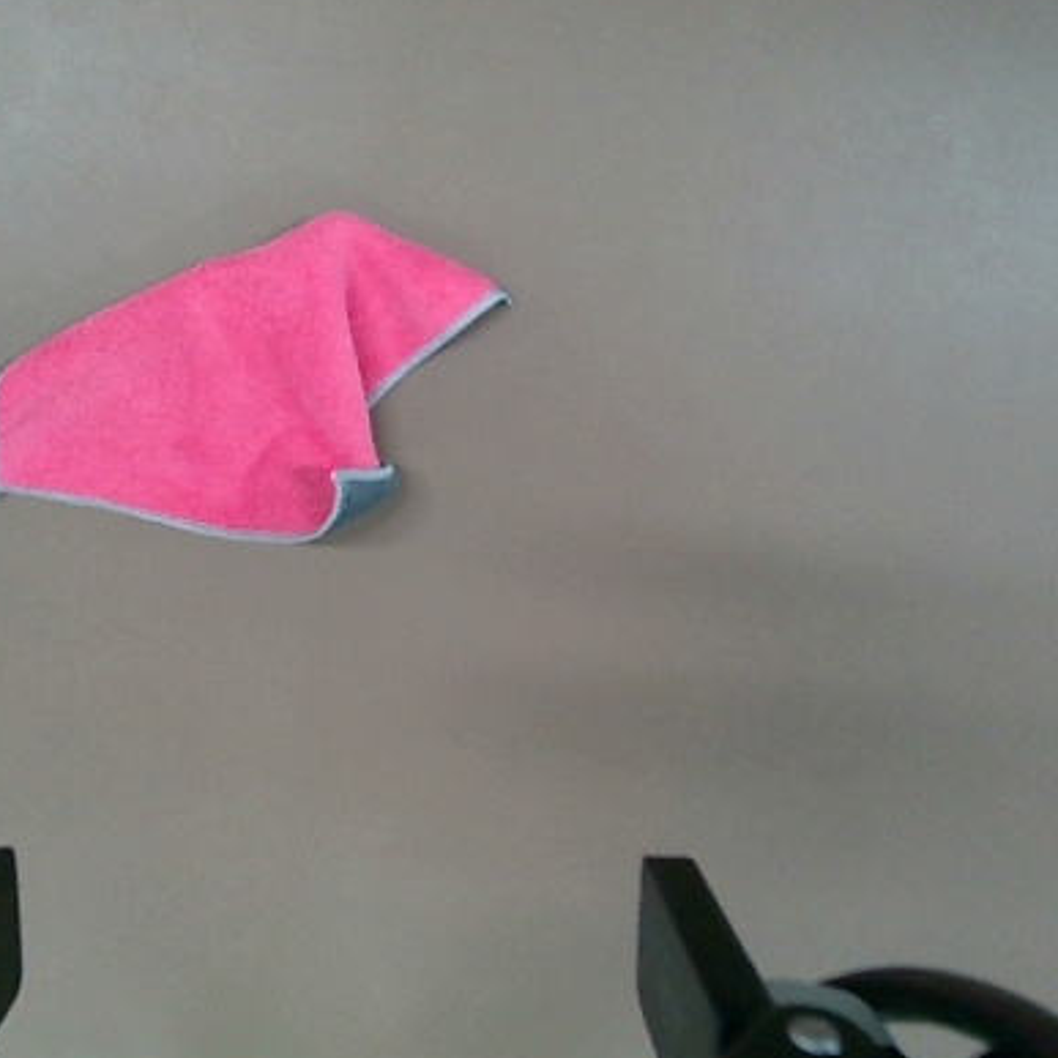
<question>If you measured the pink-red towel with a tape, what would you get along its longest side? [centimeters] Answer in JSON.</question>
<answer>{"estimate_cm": 26.6}</answer>
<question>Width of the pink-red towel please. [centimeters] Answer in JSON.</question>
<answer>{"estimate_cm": 15.2}</answer>
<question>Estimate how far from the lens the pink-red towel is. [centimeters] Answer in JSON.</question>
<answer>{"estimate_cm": 55.7}</answer>
